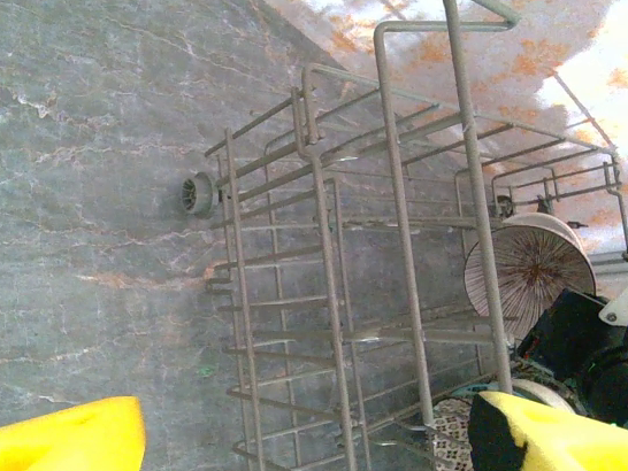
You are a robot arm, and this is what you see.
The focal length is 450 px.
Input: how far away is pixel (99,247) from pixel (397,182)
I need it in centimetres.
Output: ~21.9 cm
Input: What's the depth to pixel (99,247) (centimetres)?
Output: ~31.1 cm
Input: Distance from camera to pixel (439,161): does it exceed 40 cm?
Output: Yes
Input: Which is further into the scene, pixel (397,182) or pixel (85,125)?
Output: Pixel (85,125)
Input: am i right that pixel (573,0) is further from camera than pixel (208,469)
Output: Yes
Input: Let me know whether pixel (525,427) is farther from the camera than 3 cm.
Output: Yes
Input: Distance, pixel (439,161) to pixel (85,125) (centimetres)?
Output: ~43.8 cm
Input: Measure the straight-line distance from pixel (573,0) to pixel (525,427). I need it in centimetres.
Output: ~44.6 cm
